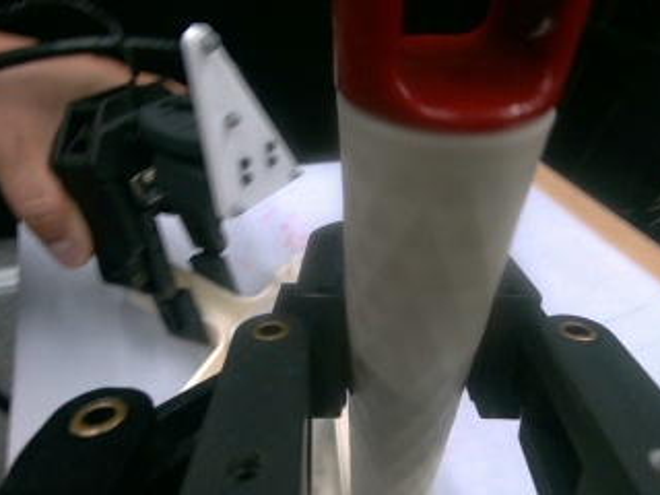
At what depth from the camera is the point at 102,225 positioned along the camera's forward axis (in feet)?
0.683

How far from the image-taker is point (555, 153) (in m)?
1.334

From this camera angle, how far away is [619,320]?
13.59 inches

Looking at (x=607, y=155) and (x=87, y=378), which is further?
(x=607, y=155)

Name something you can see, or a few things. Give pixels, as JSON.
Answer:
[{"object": "red end cap", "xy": [456, 62]}]

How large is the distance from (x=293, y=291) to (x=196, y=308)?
0.616 feet

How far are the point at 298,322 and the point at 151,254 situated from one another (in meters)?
0.169

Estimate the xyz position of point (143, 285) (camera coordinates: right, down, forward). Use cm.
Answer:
(-9.2, 1.9, 22.8)

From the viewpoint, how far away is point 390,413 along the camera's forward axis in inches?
3.19

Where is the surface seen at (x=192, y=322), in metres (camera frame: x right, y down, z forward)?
(-0.075, 0.042, 0.253)

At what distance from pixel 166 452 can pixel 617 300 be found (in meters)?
0.406

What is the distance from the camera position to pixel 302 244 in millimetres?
366

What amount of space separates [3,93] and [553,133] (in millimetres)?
1407

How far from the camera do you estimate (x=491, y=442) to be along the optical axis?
0.250m

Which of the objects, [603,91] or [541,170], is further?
[603,91]

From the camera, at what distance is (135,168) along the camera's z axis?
203 millimetres

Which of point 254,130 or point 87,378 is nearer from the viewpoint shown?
point 254,130

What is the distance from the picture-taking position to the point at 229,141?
0.176 m
